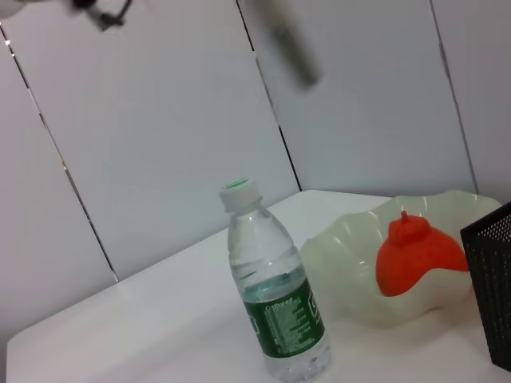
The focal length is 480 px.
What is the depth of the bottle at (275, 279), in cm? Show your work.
Actual size ~ 5.6 cm
Endpoints: (239, 291), (303, 270)
Size in pixels = sqrt((303 - 239)**2 + (291 - 270)**2) = 67 px
Distance from the camera = focal length * actual size / size in pixels = 480 * 5.6 / 67 = 40.1 cm
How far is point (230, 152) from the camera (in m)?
0.923
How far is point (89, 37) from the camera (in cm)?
78.7
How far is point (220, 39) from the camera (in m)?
0.890
